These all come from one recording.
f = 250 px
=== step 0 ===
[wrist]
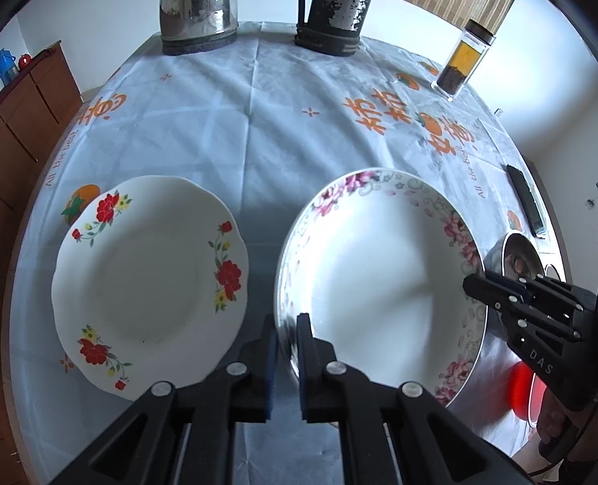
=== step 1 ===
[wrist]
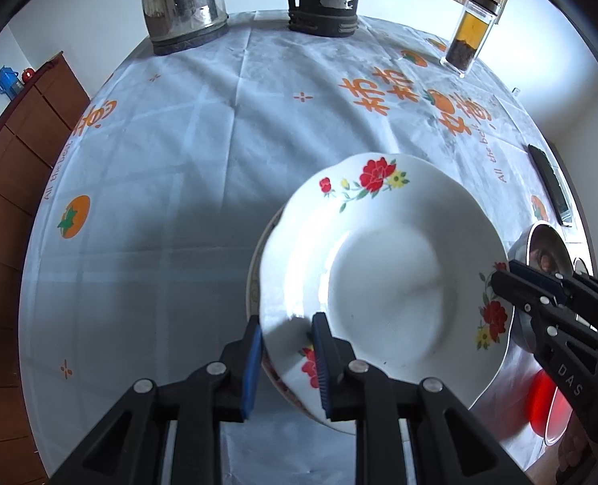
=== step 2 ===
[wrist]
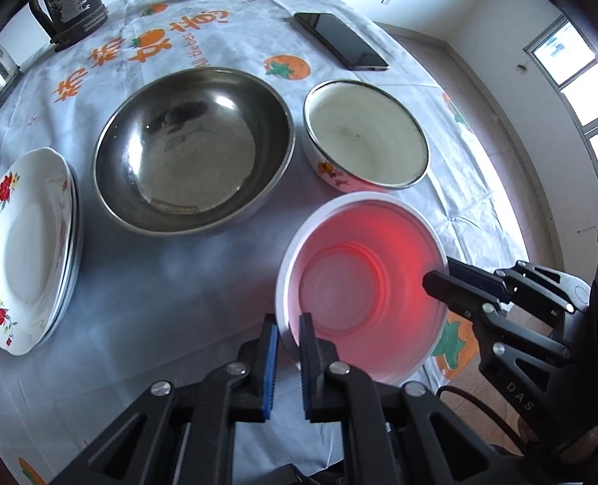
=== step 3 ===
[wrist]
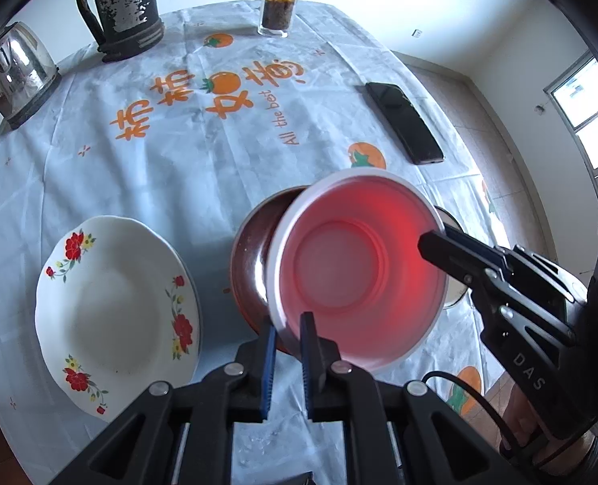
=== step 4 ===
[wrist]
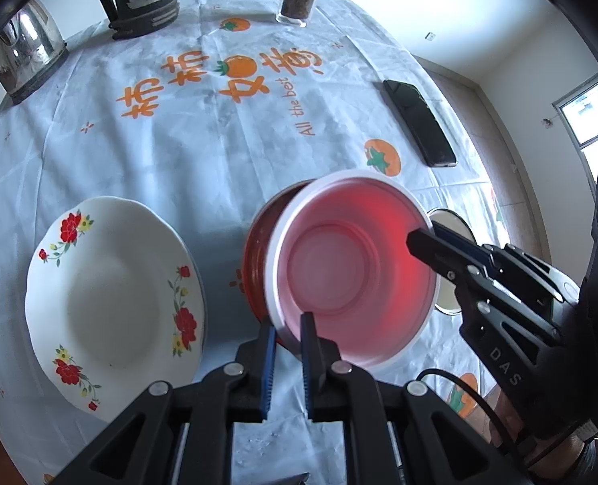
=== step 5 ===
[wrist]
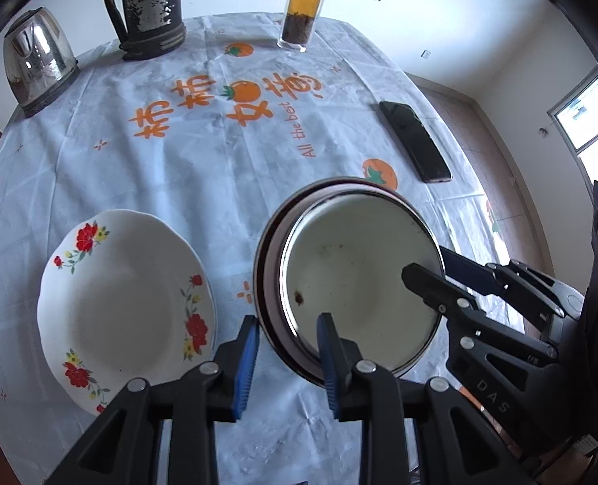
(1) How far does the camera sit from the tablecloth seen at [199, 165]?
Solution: around 24.1cm
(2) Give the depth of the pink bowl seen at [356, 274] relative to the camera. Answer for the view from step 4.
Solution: around 17.2cm
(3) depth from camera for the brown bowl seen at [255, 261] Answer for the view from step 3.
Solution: around 16.6cm
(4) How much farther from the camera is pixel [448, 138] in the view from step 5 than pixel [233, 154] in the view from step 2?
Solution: 22.4cm
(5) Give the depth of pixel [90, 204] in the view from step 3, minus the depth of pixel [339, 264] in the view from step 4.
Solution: 2.7cm
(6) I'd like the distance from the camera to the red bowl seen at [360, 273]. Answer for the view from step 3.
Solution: around 16.8cm
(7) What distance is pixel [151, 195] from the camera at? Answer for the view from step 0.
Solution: around 17.9cm
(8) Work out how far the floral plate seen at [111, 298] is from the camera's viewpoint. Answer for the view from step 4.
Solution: around 15.3cm
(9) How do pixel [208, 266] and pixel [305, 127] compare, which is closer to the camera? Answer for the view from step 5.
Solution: pixel [208, 266]
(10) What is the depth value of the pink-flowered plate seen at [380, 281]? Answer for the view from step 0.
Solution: around 16.4cm
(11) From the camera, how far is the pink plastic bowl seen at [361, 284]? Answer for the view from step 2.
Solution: around 17.2cm
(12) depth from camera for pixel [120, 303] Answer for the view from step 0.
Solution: around 15.9cm
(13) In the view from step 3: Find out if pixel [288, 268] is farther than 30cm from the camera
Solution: no
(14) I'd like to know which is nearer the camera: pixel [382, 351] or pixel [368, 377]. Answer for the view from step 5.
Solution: pixel [368, 377]
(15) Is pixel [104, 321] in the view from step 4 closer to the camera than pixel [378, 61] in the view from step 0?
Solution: yes
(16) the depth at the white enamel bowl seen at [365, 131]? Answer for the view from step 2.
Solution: around 21.5cm
